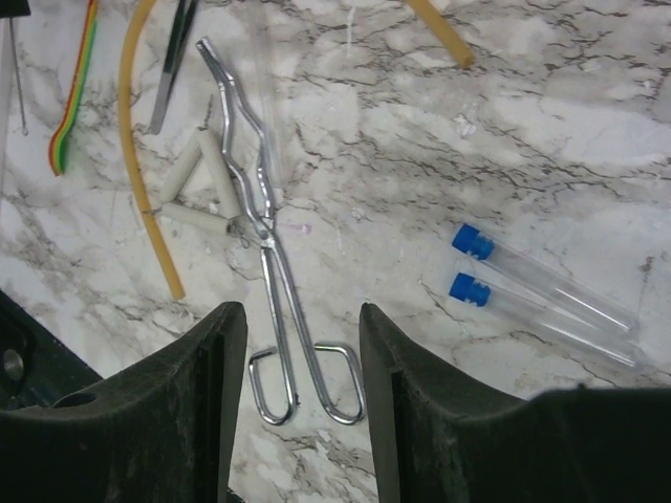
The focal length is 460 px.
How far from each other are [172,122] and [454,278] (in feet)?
0.676

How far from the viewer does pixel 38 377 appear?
1.317 feet

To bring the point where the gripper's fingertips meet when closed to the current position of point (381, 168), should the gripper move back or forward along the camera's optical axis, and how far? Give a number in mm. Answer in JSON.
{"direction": "forward", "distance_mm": 91}

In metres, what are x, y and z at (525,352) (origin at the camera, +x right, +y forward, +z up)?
(0.090, 0.218, -0.048)

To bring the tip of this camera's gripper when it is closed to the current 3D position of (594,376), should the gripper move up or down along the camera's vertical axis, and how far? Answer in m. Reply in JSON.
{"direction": "down", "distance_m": 0.036}

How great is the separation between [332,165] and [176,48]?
0.431 feet

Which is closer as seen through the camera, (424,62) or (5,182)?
(424,62)

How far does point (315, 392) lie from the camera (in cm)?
27.3

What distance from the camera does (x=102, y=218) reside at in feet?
1.111

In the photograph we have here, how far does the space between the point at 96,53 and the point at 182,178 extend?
12.5cm

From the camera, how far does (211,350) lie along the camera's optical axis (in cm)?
10.5

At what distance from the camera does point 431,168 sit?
8.98 inches

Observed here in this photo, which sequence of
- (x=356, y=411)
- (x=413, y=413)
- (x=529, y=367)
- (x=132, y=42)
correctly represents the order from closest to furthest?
(x=413, y=413) → (x=529, y=367) → (x=356, y=411) → (x=132, y=42)

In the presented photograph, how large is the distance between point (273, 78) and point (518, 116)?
135 mm

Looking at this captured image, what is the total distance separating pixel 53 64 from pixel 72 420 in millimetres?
389

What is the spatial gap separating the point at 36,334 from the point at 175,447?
0.403 metres

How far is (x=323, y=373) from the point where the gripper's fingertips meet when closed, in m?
0.131

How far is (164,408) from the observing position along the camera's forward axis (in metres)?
0.074

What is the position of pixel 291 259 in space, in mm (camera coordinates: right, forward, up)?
(-26, 269, -5)

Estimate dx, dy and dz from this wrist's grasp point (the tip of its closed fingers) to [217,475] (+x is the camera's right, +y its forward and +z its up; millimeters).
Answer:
(-18, -39, -35)

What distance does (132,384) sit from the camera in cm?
8.0

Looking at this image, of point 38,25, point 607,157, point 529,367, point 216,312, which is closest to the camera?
point 216,312

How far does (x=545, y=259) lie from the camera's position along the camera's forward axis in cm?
21.0

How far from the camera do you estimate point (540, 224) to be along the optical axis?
0.210 meters

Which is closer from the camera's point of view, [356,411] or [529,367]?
[529,367]

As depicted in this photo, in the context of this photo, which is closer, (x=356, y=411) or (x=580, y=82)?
(x=580, y=82)

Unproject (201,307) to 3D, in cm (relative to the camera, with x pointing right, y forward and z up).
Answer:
(-9.1, 30.5, -3.8)
